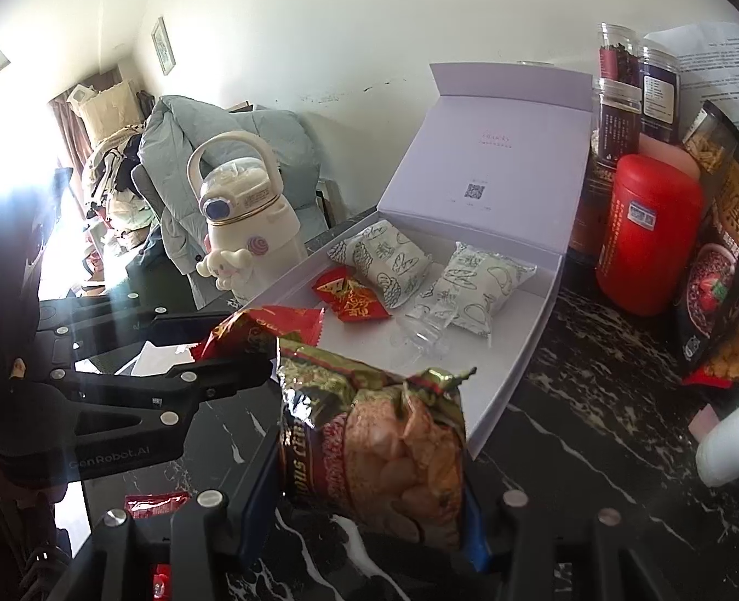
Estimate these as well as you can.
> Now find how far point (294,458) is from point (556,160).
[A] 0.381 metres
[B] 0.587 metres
[A]
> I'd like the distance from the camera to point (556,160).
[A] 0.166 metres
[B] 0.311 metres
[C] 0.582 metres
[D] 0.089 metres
[B]
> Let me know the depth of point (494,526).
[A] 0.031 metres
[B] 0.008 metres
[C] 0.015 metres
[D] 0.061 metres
[D]
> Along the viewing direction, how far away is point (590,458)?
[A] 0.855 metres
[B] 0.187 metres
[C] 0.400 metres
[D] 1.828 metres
[B]
